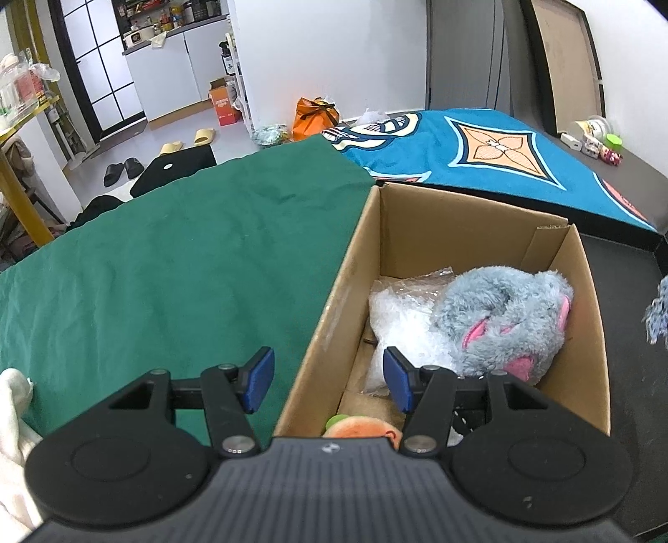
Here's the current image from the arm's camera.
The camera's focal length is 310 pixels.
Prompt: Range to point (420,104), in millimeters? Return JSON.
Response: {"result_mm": 1365}

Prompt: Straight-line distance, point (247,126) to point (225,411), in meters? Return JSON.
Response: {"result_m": 1.651}

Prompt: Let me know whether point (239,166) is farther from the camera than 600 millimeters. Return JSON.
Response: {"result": false}

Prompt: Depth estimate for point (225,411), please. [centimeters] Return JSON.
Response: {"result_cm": 7.2}

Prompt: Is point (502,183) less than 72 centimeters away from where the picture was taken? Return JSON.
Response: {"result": true}

